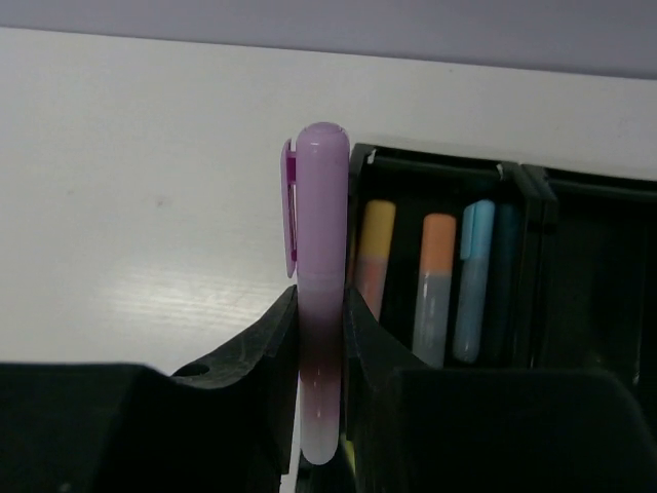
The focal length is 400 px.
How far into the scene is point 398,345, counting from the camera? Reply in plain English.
9.1 cm from the camera.
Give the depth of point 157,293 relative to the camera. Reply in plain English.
Approximately 32.2 cm.
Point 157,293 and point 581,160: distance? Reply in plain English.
About 35.5 cm, straight-line.
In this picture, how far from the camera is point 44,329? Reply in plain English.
I'd estimate 32.3 cm.
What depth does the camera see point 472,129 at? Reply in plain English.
Point 472,129 sits about 32.6 cm away.
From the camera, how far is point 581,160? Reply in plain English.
Roughly 31.8 cm.
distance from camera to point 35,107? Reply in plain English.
I'd say 34.6 cm.
